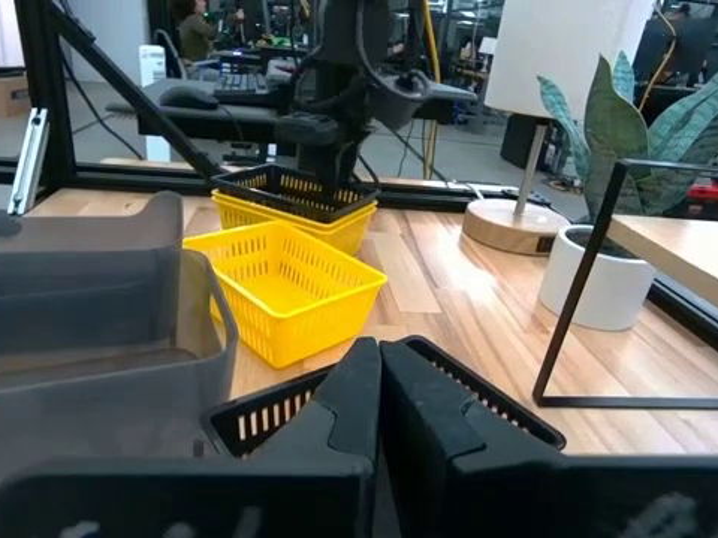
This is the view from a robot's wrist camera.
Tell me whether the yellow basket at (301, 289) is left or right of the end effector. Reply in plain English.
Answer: Measured against the claw, the yellow basket at (301, 289) lies left.
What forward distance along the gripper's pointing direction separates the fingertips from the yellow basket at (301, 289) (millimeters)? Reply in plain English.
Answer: Projected onto the approach axis, the distance from the fingertips to the yellow basket at (301, 289) comes to 347 millimetres.
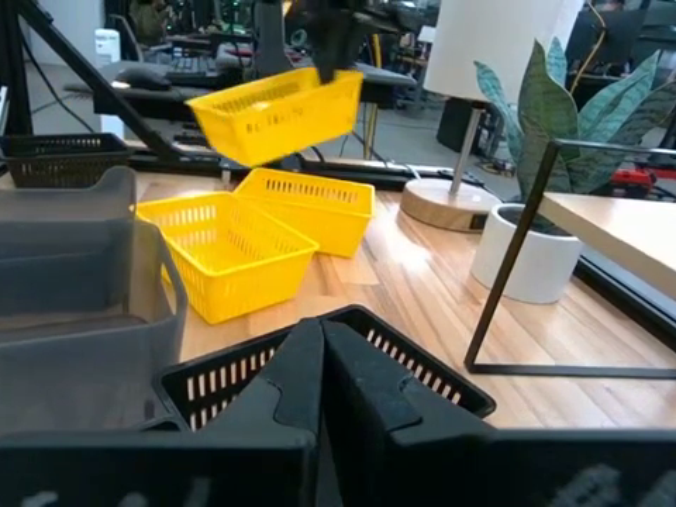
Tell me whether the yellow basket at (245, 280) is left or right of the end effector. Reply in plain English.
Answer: Measured against the claw, the yellow basket at (245, 280) lies left.
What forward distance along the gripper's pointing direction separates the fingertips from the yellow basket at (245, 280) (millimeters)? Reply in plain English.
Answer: Projected onto the approach axis, the distance from the fingertips to the yellow basket at (245, 280) comes to 242 millimetres.
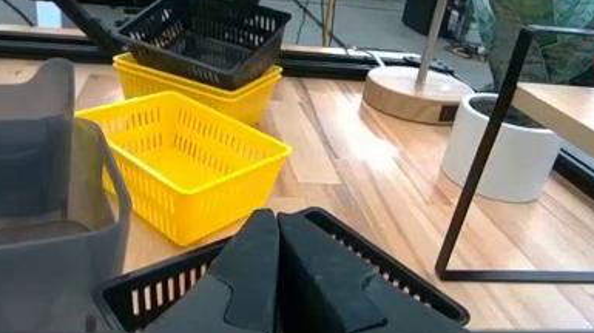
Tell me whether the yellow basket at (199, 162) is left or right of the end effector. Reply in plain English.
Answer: Measured against the claw, the yellow basket at (199, 162) lies left.
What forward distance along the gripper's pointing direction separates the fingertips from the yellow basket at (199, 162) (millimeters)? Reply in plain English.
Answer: Projected onto the approach axis, the distance from the fingertips to the yellow basket at (199, 162) comes to 341 millimetres.
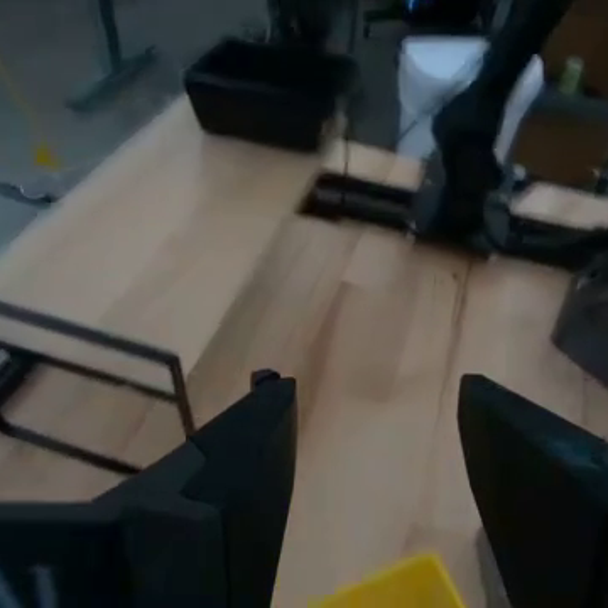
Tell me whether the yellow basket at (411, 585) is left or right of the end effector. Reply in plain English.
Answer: Measured against the claw, the yellow basket lies right.
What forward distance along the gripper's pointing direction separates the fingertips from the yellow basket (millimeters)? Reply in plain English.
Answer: Projected onto the approach axis, the distance from the fingertips to the yellow basket comes to 201 millimetres.
